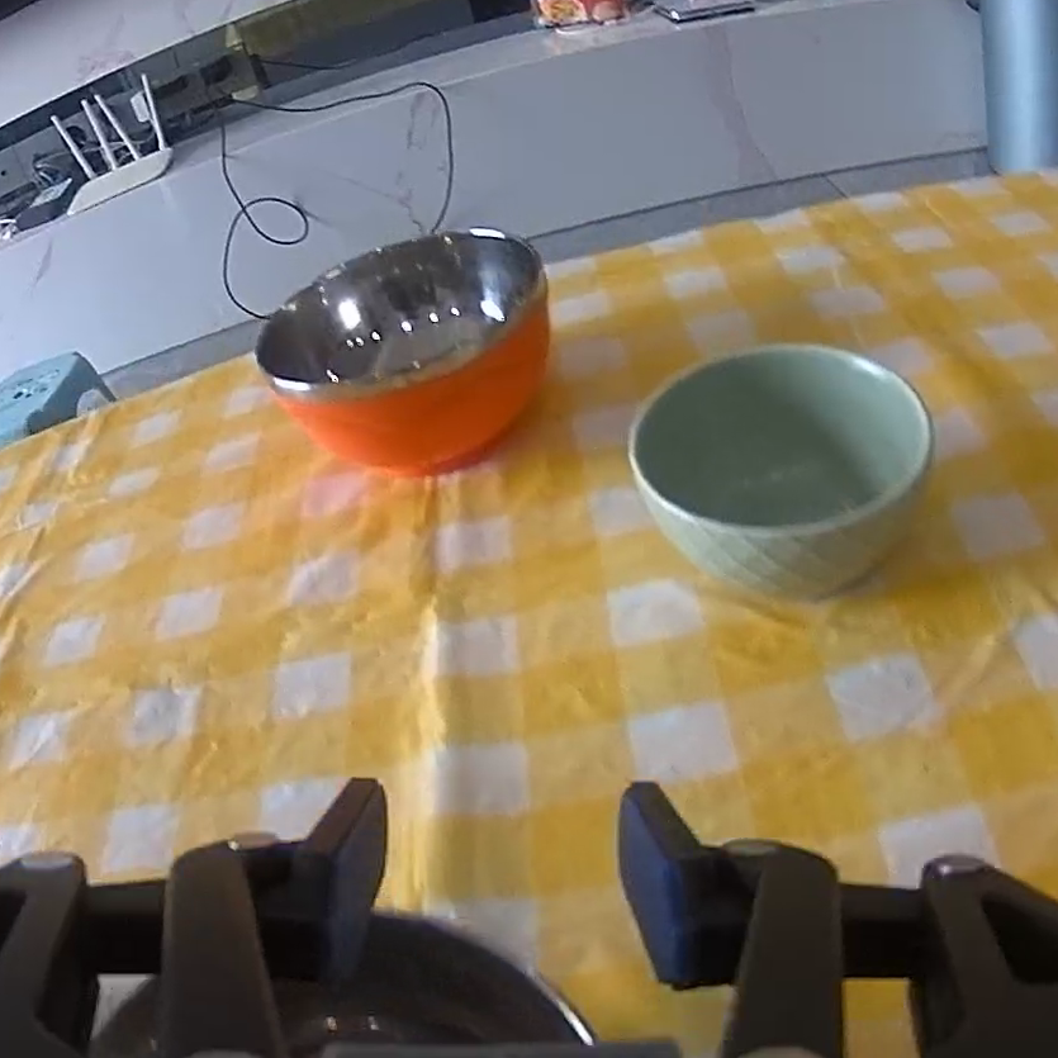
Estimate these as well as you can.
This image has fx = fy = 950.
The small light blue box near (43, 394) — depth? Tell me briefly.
49.6 in, roughly.
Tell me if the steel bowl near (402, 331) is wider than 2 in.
Yep
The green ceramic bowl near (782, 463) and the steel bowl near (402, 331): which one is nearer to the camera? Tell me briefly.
Going with the green ceramic bowl.
